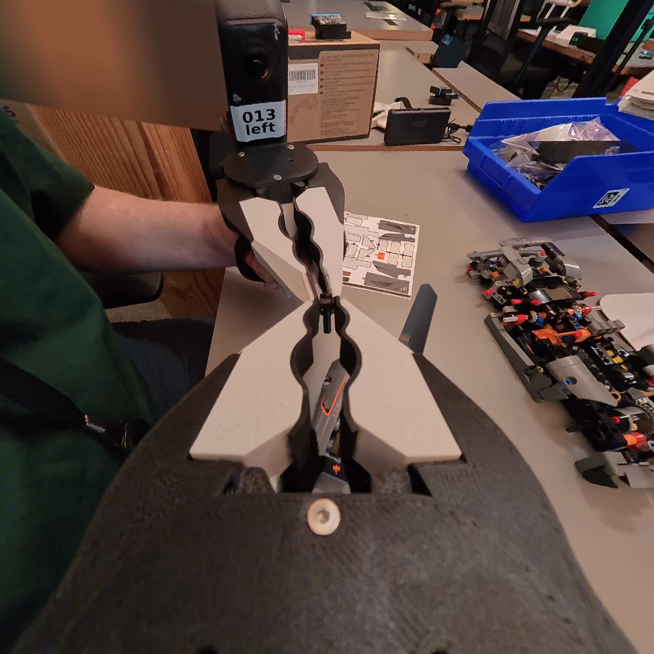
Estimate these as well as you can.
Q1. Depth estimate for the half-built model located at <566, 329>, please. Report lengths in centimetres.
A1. It's about 28.3 centimetres away.

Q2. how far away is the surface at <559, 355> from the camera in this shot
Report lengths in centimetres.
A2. Depth: 26.4 centimetres.

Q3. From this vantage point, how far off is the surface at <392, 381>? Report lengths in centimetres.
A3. Estimated at 8.4 centimetres.

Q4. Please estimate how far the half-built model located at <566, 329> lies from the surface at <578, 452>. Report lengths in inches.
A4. About 4.7 inches, straight-line.

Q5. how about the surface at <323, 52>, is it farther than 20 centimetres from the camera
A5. yep

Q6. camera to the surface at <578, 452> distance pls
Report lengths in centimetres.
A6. Maybe 23.7 centimetres.

